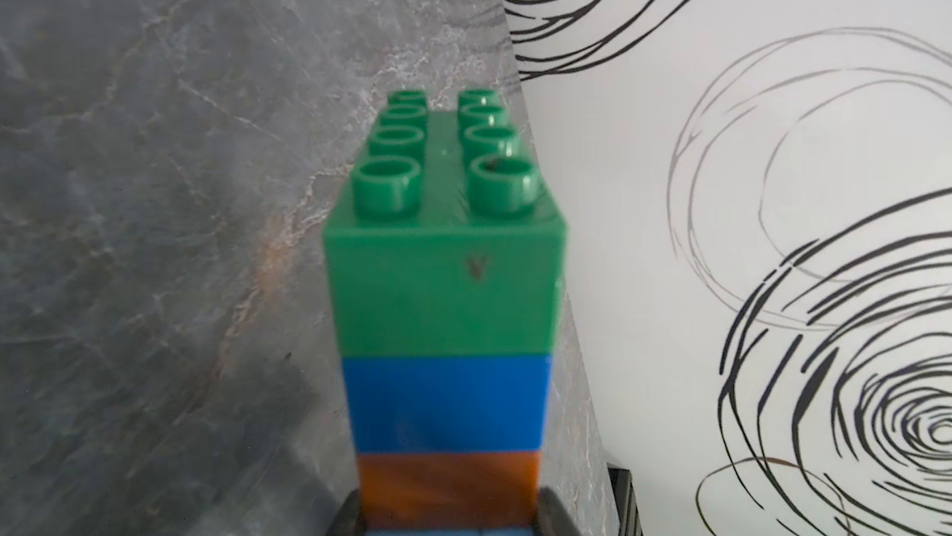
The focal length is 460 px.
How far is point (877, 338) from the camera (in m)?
0.340
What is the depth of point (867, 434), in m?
0.363
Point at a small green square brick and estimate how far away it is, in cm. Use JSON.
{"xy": [445, 279], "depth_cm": 6.1}
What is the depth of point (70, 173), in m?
0.086
